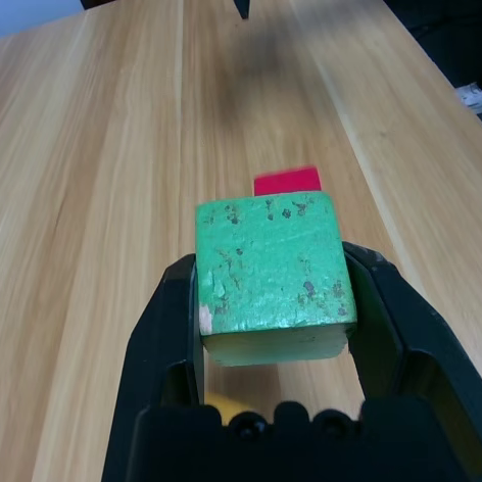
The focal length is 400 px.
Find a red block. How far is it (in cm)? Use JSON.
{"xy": [300, 179], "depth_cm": 24.3}
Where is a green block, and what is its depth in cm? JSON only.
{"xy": [275, 295], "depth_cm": 10.2}
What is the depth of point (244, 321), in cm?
9.9
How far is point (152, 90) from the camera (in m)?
0.44
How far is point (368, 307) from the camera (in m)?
0.10
